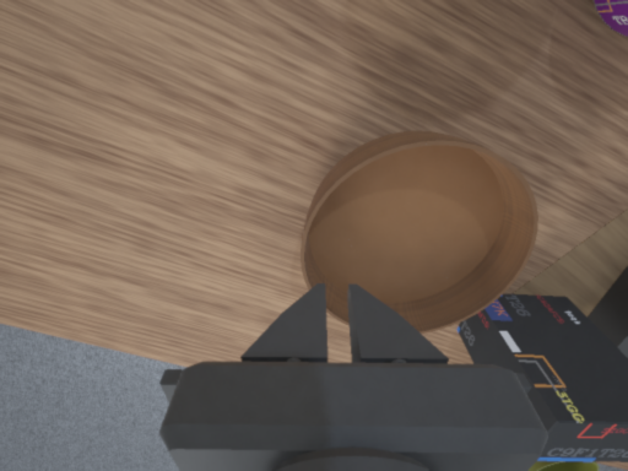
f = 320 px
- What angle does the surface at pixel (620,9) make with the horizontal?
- ~90°.
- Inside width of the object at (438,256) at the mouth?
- ~13.3 cm.
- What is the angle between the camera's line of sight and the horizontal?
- ~58°.
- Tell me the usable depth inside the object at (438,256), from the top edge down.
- ~2.8 cm.
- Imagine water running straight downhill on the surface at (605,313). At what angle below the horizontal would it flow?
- ~90°.
